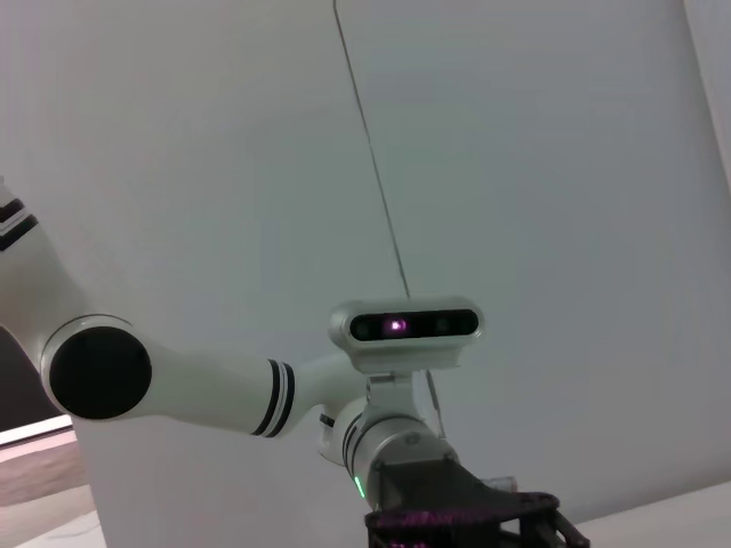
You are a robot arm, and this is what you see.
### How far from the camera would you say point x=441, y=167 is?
The depth of point x=441, y=167 is 0.804 metres.

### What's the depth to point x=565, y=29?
The range from the camera to point x=565, y=29 is 0.796 metres.

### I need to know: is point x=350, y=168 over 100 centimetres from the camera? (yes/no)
no

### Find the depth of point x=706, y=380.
Looking through the camera, point x=706, y=380 is about 0.827 metres away.

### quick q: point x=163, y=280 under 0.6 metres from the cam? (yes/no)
no

